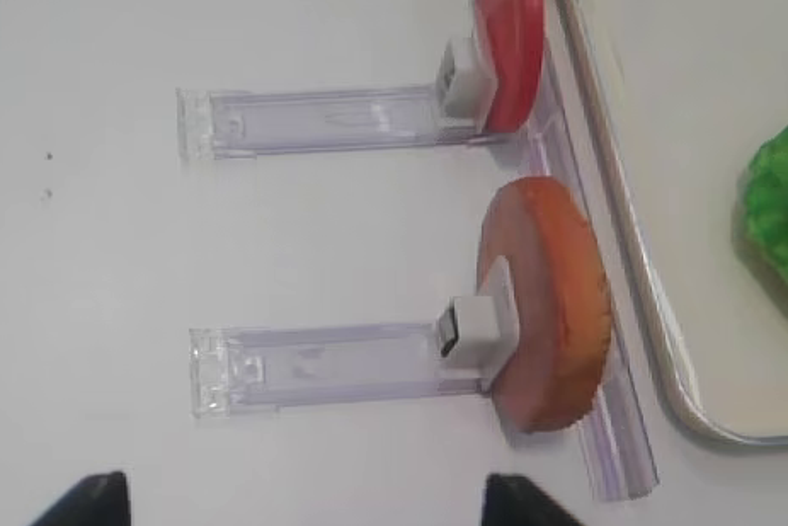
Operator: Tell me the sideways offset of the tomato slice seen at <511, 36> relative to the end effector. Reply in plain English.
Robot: The left/right gap between the gripper fingers and the tomato slice seen at <511, 36> measures 91 mm to the right.
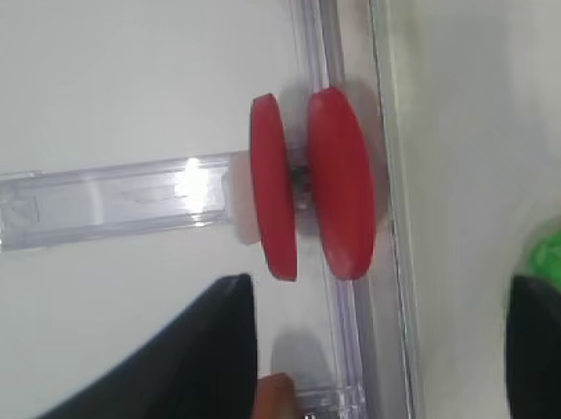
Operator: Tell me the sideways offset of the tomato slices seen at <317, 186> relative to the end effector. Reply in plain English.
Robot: The left/right gap between the gripper fingers and the tomato slices seen at <317, 186> measures 26 mm to the left.
